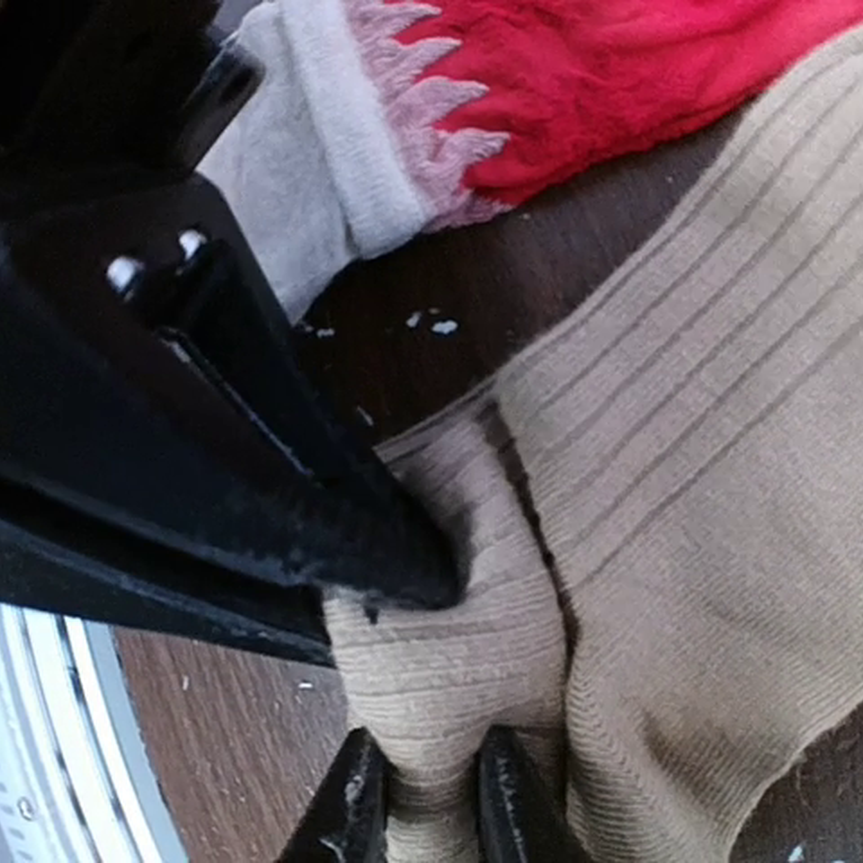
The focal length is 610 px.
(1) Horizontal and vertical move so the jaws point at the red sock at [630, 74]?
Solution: The offset is 3.6 centimetres to the right and 10.8 centimetres up.
